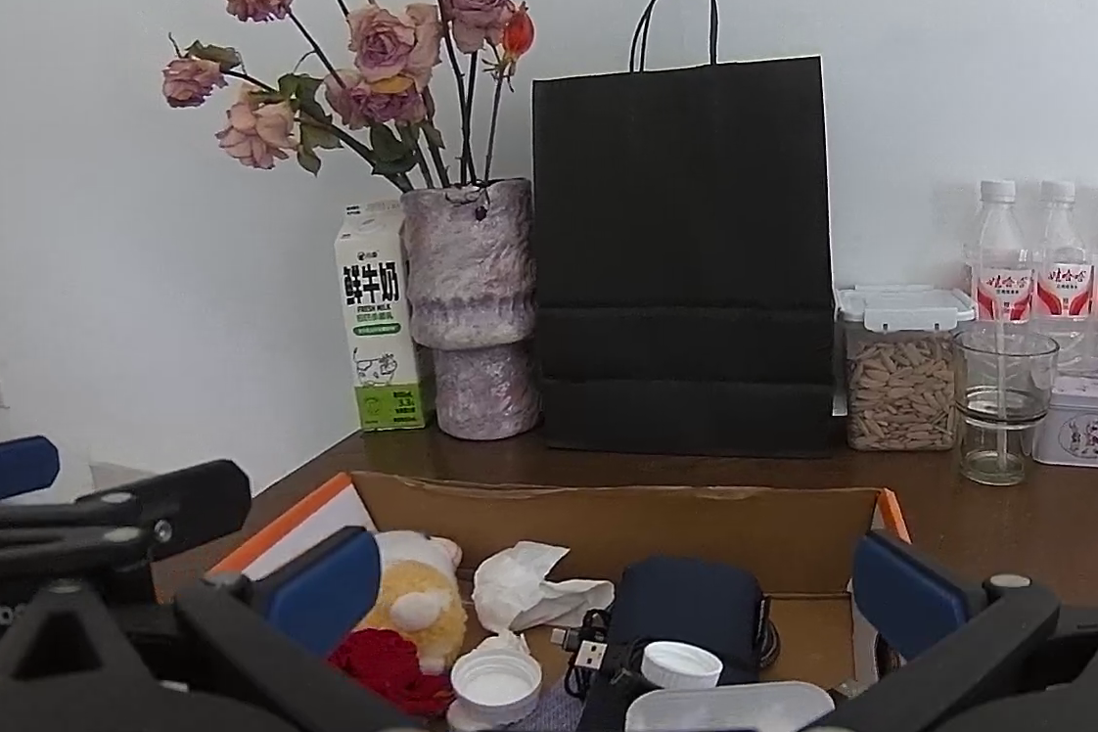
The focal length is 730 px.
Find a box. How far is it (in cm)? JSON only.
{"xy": [391, 372], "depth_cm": 70.9}
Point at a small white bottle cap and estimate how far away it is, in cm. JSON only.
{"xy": [696, 667], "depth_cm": 23.3}
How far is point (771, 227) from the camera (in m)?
0.555
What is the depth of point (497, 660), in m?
0.323
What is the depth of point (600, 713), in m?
0.265
